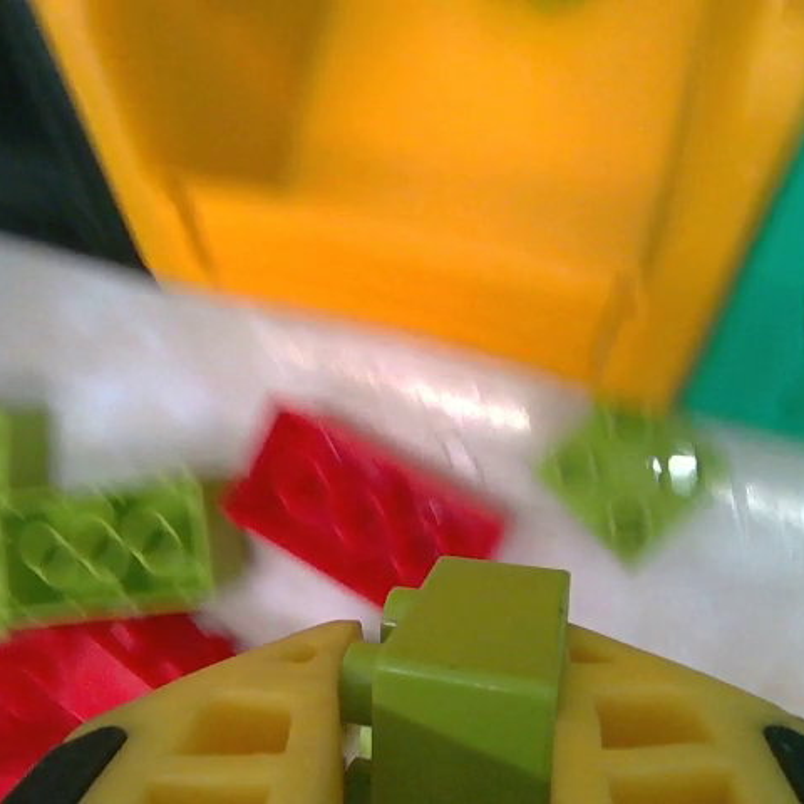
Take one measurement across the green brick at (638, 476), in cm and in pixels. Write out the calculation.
Physical size ~ 2.8 cm
Edge pixels: (586, 424), (678, 517)
Size in pixels = sqrt((678 - 586)**2 + (517 - 424)**2) = 131 px
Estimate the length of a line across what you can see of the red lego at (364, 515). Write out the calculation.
Physical size ~ 3.2 cm
Edge pixels: (331, 574), (397, 458)
Size in pixels = sqrt((397 - 331)**2 + (574 - 458)**2) = 133 px
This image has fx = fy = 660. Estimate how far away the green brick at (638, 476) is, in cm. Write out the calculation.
Depth = focal length * physical size / size in pixels = 660 * 2.8 / 131 = 14.1 cm
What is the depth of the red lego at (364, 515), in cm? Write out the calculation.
Depth = focal length * physical size / size in pixels = 660 * 3.2 / 133 = 15.9 cm
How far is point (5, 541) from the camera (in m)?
0.177
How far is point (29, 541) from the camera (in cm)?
17.7
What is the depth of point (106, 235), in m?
0.150
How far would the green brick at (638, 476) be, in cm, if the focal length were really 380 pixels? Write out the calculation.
Depth = focal length * physical size / size in pixels = 380 * 2.8 / 131 = 8.1 cm
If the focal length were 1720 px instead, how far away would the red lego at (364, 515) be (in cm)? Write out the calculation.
Depth = focal length * physical size / size in pixels = 1720 * 3.2 / 133 = 41.4 cm
